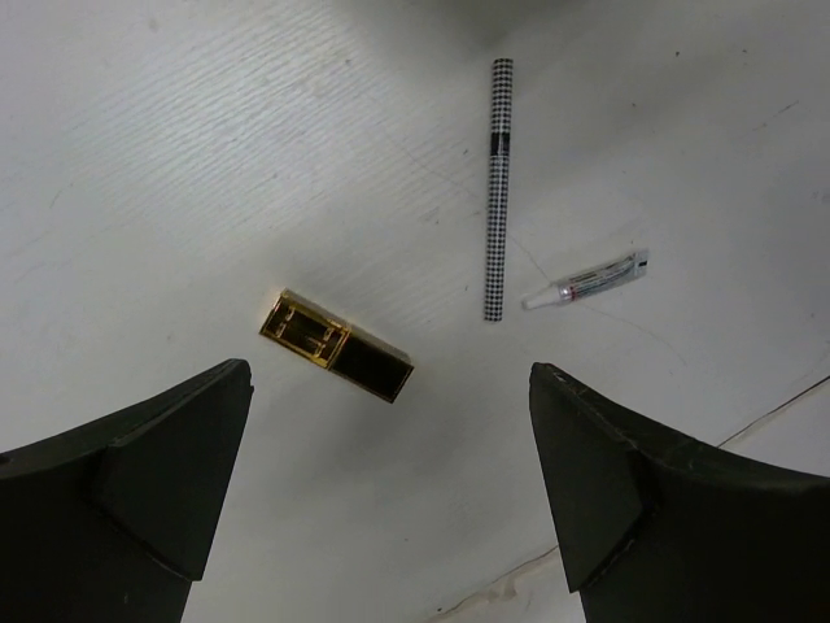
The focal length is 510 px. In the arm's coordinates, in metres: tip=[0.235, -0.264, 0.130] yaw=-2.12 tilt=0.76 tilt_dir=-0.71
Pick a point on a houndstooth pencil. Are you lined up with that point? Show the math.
Houndstooth pencil: at (502, 68)
Going straight down, the gripper lands at: (363, 317)
Offset right in the picture: about 0.068 m
Offset up in the picture: about 0.124 m
Picture right, in the arm's axes = (cos(yaw), sin(yaw)) = (cos(-2.12), sin(-2.12)) = (-0.522, -0.853)
Picture up, in the arm's axes = (-sin(yaw), cos(yaw)) = (0.853, -0.522)
Move = offset right * picture right + offset up * picture up = 0.068 * (-0.522, -0.853) + 0.124 * (0.853, -0.522) = (0.070, -0.123) m
Target = tip + move = (0.235, -0.264) + (0.070, -0.123) = (0.305, -0.387) m
Distance to move = sqrt(0.070^2 + (-0.123)^2) = 0.142 m
Lined up (within 0.02 m)? 0.142 >= 0.02, so no
